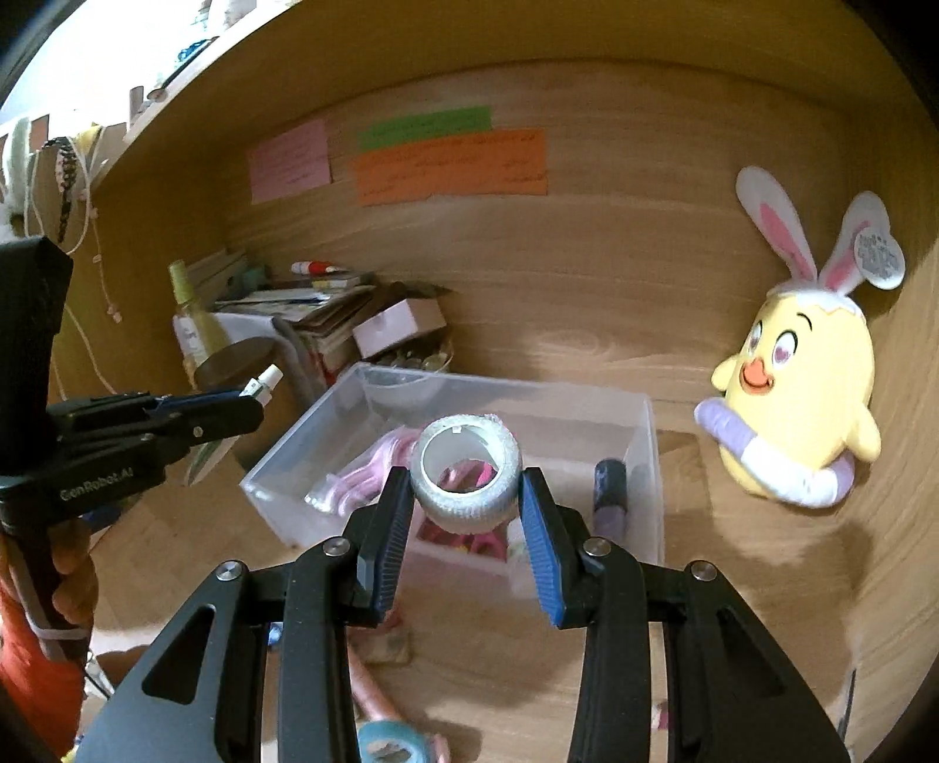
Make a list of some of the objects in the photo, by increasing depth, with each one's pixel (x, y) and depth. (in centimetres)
- pink cable bundle: [355, 489], 24.8 cm
- orange sticky note: [501, 161], 28.9 cm
- clear plastic bin: [563, 430], 29.3 cm
- green sticky note: [393, 132], 29.9 cm
- small pink box: [408, 319], 33.6 cm
- pink sticky note: [293, 162], 34.7 cm

